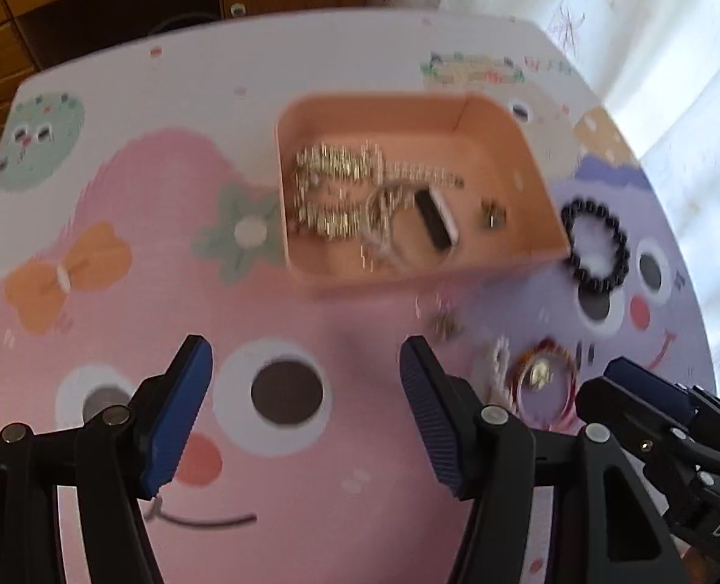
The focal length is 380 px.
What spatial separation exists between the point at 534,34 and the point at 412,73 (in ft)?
0.820

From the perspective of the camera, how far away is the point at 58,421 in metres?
0.176

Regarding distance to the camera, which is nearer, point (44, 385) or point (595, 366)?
point (44, 385)

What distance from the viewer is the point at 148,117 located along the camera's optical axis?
24.7 centimetres

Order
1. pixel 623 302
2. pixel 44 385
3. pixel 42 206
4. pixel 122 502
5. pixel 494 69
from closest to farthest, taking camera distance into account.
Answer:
1. pixel 122 502
2. pixel 44 385
3. pixel 42 206
4. pixel 623 302
5. pixel 494 69

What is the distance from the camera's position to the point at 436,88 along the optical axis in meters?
0.305

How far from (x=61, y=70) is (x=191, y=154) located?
0.220 metres

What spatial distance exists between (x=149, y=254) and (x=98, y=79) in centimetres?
20.8

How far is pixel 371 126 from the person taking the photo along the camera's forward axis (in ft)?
0.857

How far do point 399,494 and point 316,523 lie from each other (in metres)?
0.052

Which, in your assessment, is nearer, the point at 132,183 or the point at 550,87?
the point at 132,183

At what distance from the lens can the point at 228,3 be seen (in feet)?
1.962

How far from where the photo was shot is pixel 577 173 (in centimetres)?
30.8

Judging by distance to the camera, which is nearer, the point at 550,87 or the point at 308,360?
the point at 308,360

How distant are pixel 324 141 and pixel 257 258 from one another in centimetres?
10.2

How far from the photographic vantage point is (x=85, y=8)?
52.8cm

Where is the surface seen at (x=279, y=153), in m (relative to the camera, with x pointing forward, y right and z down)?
(0.203, -0.046, -0.080)

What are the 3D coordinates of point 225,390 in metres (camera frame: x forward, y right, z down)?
(0.207, -0.077, 0.060)

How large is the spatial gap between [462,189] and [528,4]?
39.0 cm

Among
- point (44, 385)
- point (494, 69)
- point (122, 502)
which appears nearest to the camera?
point (122, 502)

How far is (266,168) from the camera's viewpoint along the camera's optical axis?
0.251m

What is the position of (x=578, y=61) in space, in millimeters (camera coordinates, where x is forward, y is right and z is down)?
(364, 303, -282)

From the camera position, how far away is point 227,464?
0.195 m
